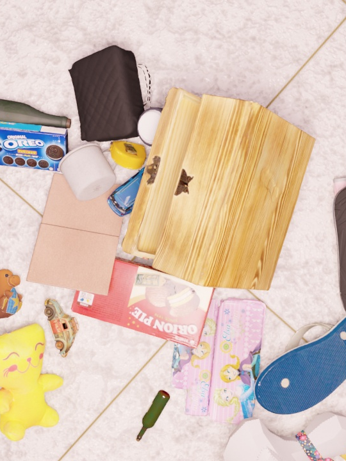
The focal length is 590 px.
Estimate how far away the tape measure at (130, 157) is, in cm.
103.8
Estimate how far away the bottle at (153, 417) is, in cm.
109.2
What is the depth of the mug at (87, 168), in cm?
104.0
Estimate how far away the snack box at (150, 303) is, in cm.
105.2
